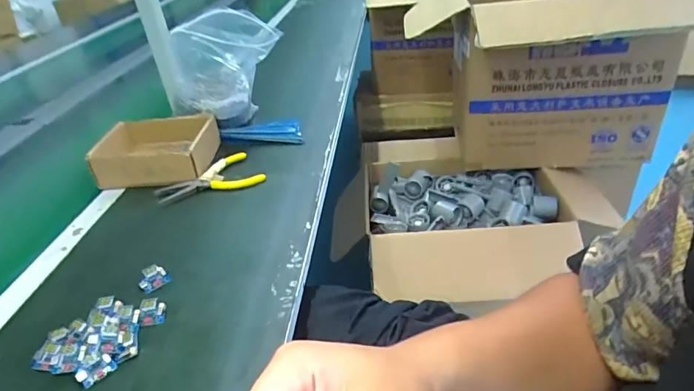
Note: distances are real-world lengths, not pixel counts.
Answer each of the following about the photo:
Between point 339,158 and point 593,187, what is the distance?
2.969 ft

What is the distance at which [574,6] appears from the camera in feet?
3.18

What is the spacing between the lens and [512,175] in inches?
51.58

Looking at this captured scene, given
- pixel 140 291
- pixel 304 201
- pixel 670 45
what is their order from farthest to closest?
pixel 670 45 > pixel 304 201 > pixel 140 291

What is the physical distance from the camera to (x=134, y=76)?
5.324 ft

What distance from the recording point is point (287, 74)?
1.15m

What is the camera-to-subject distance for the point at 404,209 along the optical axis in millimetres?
1250

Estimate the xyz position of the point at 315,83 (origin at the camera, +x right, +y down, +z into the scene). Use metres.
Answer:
(-0.082, -0.291, 1.175)

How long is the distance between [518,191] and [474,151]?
0.545 ft

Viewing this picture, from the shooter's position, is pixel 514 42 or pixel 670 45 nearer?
pixel 514 42

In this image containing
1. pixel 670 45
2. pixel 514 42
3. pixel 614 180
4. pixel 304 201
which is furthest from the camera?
pixel 614 180

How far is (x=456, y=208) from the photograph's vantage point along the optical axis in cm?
116.2

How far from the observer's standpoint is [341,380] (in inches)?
8.79

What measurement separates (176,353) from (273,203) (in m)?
0.25

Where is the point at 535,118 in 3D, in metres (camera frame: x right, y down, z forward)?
(0.489, -0.198, 1.179)

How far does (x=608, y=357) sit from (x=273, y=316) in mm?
288

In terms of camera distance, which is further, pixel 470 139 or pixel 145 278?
pixel 470 139

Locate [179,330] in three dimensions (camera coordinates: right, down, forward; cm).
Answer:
(-16.6, 13.3, 44.6)

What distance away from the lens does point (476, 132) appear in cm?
123.5

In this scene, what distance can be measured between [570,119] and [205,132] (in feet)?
3.05

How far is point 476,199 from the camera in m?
1.21

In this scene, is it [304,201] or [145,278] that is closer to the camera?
[145,278]

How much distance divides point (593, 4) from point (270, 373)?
107.0 centimetres
